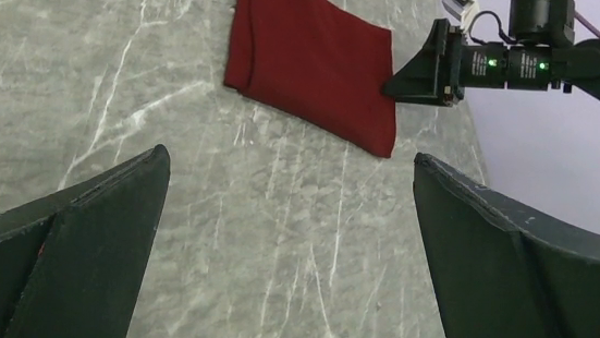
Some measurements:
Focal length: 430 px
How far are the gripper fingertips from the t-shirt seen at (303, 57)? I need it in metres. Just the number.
0.396
